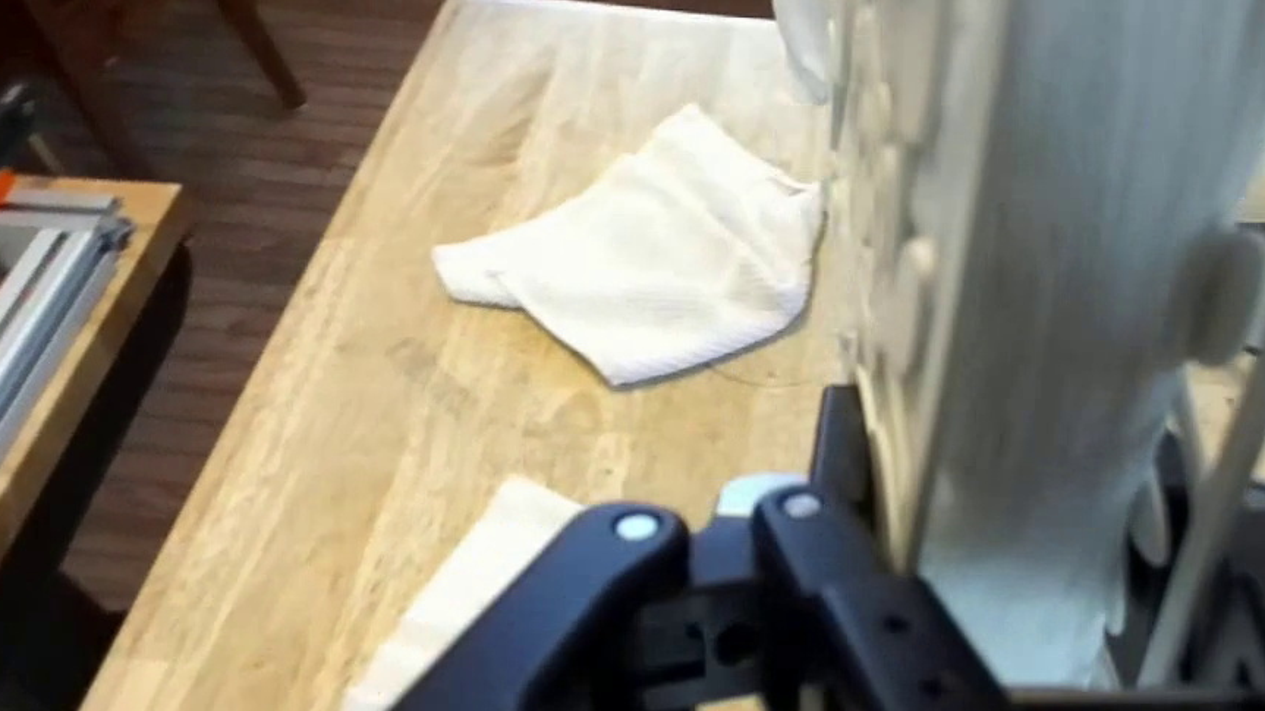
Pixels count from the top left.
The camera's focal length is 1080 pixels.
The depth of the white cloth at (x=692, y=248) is 68 centimetres.
